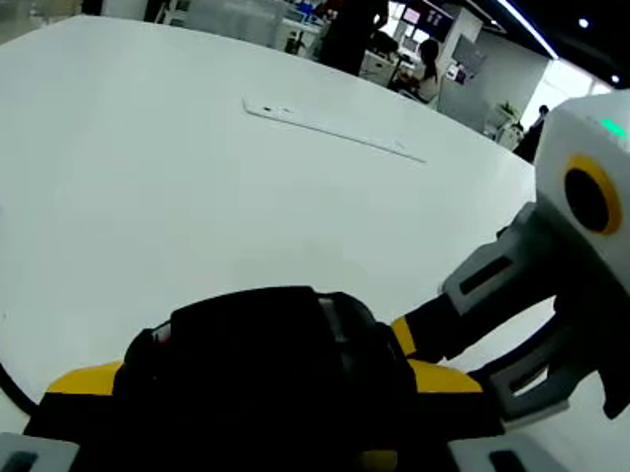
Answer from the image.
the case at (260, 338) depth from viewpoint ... 0.072 m
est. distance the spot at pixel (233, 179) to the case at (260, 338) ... 0.215 m
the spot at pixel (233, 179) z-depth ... 0.268 m
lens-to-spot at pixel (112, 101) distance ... 0.291 m
